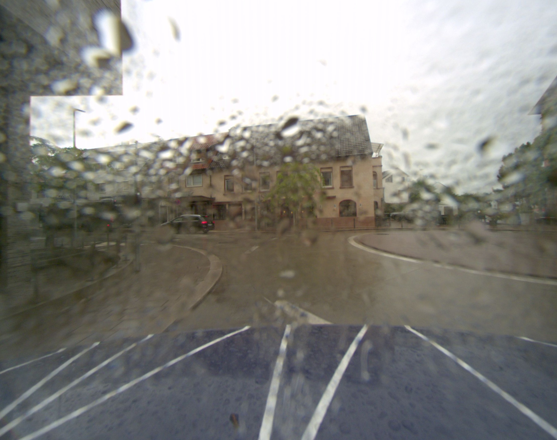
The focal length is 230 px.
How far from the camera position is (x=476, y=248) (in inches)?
320

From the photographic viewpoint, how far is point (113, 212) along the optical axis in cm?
2114

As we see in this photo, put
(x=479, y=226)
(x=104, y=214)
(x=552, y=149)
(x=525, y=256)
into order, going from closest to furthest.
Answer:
(x=525, y=256) → (x=552, y=149) → (x=479, y=226) → (x=104, y=214)

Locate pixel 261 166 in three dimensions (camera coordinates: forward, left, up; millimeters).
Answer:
(22885, 1641, 5429)

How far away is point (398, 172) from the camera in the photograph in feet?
141

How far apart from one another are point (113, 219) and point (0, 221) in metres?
15.4

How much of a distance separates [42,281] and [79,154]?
9096 millimetres

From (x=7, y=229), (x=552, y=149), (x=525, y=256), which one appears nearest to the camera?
(x=525, y=256)

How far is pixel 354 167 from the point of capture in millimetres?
20681

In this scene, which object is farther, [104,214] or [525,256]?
[104,214]

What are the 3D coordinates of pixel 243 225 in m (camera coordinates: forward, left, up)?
(23.71, 3.48, -0.56)

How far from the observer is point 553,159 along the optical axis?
14.0m

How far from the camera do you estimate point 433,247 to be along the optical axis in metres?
8.41

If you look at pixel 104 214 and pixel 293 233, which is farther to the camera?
pixel 104 214

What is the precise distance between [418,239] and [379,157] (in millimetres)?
15807

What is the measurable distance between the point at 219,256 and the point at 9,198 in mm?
6395

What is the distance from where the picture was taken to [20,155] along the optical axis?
755 centimetres

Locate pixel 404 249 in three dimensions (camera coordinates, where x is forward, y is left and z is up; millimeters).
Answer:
(8138, -4545, -1042)

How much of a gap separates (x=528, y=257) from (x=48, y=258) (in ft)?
58.5

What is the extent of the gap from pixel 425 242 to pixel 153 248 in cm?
1202

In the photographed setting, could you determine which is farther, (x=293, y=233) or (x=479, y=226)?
(x=479, y=226)

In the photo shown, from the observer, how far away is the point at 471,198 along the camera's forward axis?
21.2 meters

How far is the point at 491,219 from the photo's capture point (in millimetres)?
19305
